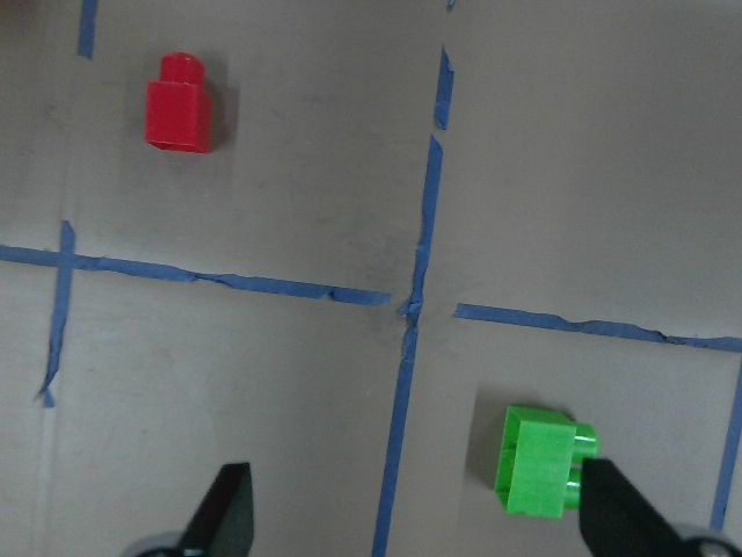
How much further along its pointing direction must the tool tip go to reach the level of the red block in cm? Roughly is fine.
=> 18 cm.
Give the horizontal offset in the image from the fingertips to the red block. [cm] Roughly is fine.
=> 13 cm to the left.
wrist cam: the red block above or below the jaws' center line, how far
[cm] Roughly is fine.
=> 14 cm up.
